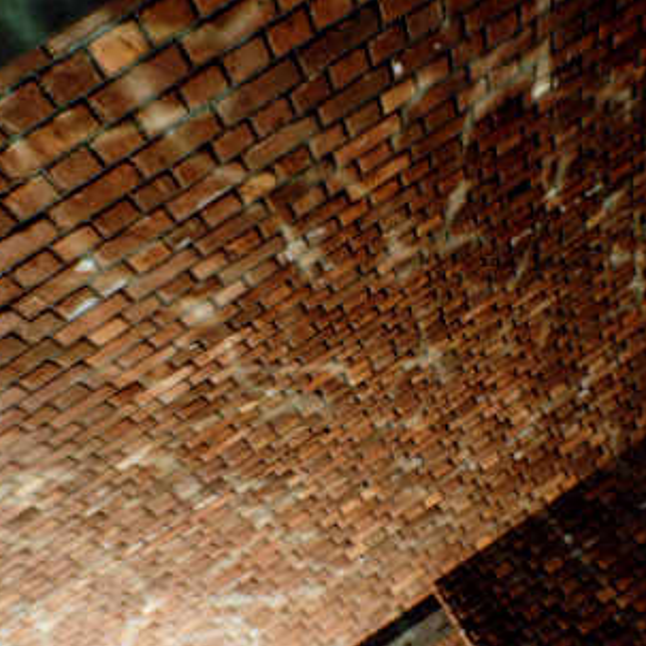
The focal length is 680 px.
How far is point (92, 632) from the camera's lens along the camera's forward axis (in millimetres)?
3951

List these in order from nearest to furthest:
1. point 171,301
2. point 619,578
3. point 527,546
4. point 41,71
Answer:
point 41,71 → point 171,301 → point 619,578 → point 527,546

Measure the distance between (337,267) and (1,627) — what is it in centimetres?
265

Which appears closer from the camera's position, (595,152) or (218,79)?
(218,79)

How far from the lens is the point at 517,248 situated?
3.62 m

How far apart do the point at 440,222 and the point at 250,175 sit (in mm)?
1082

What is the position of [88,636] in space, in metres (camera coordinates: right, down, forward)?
(-1.38, 1.87, 3.96)

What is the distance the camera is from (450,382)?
4.04 metres

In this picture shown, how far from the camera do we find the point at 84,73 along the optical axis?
1.99 metres

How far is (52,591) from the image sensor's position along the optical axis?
11.9 feet

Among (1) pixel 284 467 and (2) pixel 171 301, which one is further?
(1) pixel 284 467

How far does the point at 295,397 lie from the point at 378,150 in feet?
4.52

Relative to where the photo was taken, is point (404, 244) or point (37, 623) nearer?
point (404, 244)

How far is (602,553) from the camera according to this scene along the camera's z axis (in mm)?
4576

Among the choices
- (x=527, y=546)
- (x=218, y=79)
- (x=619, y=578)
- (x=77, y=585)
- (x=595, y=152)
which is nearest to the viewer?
(x=218, y=79)

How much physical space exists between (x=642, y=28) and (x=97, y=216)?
7.99 ft

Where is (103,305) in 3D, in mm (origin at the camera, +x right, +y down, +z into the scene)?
(-815, -50, 2624)

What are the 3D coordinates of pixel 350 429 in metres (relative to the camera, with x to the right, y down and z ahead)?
(0.17, 0.63, 3.90)

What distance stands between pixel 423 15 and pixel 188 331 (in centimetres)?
151

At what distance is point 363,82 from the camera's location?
2498 millimetres

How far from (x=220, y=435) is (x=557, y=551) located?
2.75 m

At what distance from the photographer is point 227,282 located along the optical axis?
2.86m

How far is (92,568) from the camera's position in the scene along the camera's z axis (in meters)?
3.65
